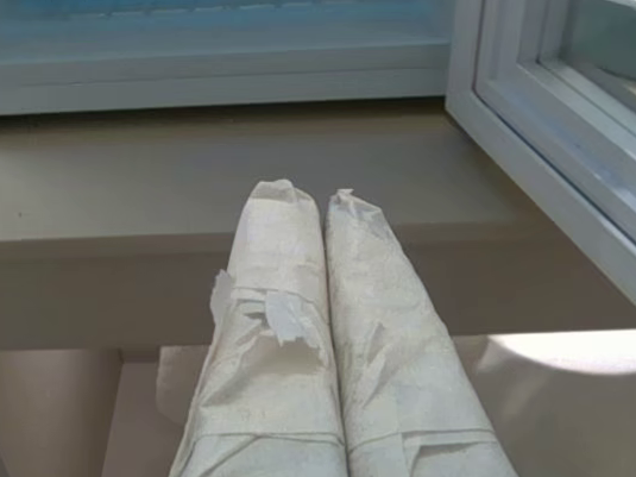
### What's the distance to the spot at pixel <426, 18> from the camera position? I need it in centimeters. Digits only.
52.6

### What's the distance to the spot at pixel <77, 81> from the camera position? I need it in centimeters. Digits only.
50.8

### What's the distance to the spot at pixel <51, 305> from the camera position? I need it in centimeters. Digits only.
47.4

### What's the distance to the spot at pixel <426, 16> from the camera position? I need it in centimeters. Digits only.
52.8

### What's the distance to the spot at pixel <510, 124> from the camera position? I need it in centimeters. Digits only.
43.4

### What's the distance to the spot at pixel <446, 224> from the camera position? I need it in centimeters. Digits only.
44.5

